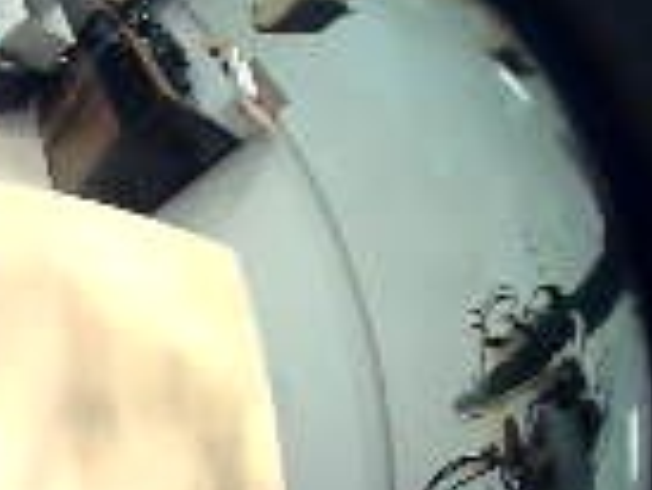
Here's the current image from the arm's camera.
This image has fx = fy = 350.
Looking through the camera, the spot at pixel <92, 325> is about 0.41 m away.
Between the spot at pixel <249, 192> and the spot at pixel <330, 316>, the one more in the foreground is the spot at pixel <330, 316>.
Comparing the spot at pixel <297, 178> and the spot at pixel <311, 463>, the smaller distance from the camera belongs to the spot at pixel <311, 463>.
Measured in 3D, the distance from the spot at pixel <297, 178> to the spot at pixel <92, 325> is 1.08 m.
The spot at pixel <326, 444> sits 1.14 m from the camera.
